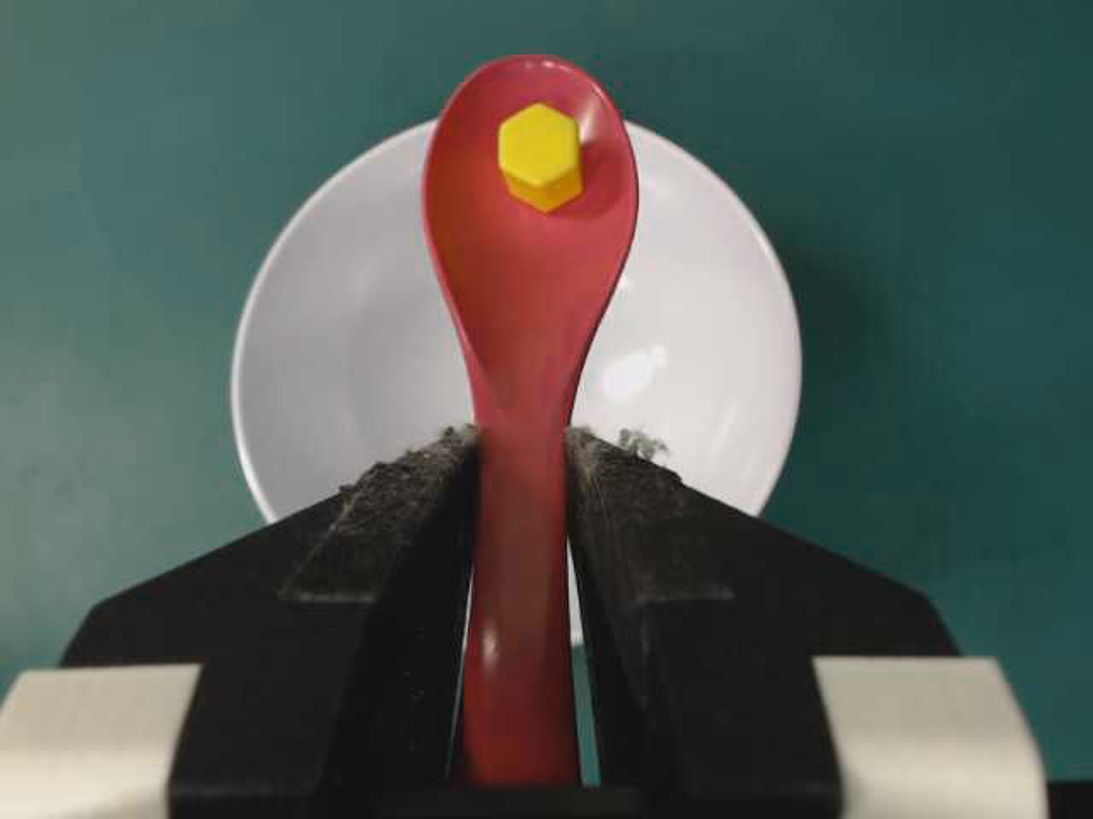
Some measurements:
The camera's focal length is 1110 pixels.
> Locate a spoon and estimate the distance from the camera (centimetres). Not visible? Then just say 'null'.
x=531, y=255, 17.6 cm
